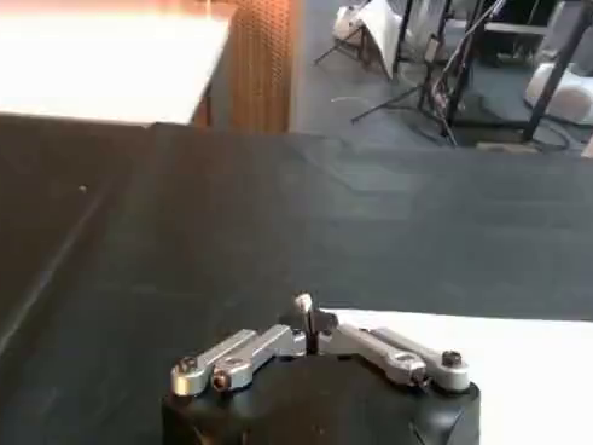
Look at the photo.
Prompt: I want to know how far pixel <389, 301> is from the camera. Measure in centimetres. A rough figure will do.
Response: 25 centimetres.

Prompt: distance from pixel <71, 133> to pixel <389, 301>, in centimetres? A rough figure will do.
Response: 32 centimetres.

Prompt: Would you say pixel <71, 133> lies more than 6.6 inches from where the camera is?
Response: Yes.

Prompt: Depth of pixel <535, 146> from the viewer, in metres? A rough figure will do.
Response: 2.20 metres.

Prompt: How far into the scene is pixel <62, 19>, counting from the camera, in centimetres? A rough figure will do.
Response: 67 centimetres.

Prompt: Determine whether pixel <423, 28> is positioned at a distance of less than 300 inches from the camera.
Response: Yes.

